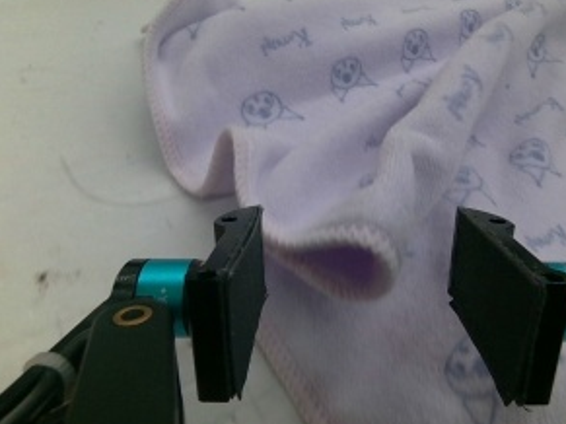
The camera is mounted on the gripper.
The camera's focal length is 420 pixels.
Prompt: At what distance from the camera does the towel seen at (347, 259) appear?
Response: The towel seen at (347, 259) sits about 4.1 inches away.

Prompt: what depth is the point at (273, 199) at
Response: Around 5.2 inches.

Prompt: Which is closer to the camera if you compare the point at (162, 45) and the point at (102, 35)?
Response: Looks like the point at (162, 45).

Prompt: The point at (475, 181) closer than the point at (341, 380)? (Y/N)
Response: N

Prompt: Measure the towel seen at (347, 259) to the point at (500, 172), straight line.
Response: Roughly 4.6 inches in a straight line.

